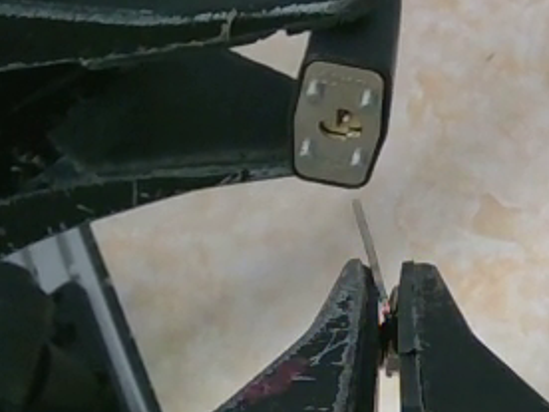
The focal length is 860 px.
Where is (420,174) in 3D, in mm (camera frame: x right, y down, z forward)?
(100, -22, 575)

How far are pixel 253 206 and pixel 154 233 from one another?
0.266 ft

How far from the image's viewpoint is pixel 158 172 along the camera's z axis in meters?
0.193

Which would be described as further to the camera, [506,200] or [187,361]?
[187,361]

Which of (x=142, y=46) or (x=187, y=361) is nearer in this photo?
(x=142, y=46)

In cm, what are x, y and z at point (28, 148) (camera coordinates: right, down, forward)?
(-5.3, -1.3, 20.2)

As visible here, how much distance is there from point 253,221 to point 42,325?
160 millimetres

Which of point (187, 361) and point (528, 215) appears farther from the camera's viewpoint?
point (187, 361)

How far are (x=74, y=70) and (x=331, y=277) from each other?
1.227ft

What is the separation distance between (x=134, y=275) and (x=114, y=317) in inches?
1.30

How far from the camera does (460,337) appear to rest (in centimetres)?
10.5

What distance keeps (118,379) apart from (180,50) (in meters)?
0.460

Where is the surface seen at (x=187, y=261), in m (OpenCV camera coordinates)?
(-0.058, 0.039, 0.630)

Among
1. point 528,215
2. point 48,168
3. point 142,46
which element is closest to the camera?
point 142,46

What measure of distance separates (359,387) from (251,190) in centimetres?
54.6

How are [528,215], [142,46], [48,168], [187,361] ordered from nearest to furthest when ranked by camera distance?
[142,46] → [48,168] → [528,215] → [187,361]

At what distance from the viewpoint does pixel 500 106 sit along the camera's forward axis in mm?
573

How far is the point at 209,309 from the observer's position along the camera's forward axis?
0.598m

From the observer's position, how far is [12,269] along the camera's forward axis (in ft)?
1.713

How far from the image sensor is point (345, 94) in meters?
0.165

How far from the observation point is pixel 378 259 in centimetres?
55.5

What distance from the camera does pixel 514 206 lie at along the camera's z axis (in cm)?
52.9

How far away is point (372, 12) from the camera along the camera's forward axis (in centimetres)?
16.8
